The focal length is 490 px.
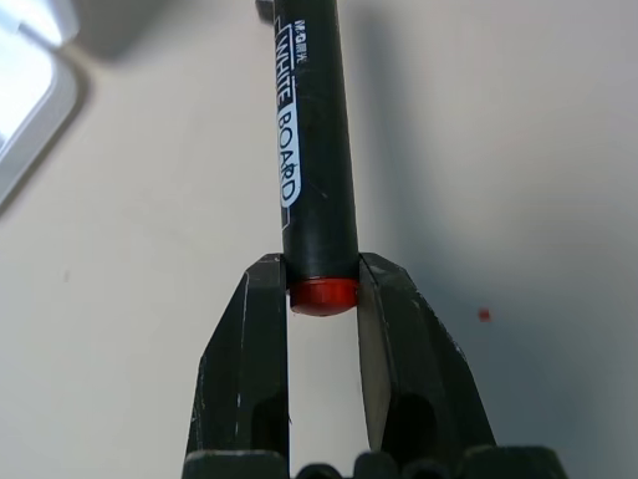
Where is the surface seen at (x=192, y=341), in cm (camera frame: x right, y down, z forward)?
(-5.0, 4.0, 18.8)

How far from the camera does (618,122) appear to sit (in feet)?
0.620

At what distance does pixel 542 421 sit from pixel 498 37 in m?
0.144

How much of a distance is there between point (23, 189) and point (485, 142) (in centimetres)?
19.0

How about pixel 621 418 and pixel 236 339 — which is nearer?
pixel 236 339

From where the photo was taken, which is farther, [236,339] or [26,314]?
[26,314]

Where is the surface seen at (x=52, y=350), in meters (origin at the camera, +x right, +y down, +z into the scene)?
(-0.108, 0.045, 0.191)

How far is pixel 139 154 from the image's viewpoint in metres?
0.198

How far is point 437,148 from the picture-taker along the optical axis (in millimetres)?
192

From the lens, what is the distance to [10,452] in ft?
0.613

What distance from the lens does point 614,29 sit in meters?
0.193

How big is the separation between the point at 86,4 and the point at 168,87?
58mm

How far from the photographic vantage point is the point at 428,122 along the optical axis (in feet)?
0.635

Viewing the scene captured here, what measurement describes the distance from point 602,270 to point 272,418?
0.153 metres

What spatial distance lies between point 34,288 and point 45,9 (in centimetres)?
10.9

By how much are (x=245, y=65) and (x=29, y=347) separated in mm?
146

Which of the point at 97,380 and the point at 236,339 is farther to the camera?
the point at 97,380

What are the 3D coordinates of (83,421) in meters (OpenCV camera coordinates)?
(-0.093, 0.072, 0.187)

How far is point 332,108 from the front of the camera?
0.129m

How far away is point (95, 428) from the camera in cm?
18.6

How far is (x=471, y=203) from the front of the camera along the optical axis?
18.9 cm
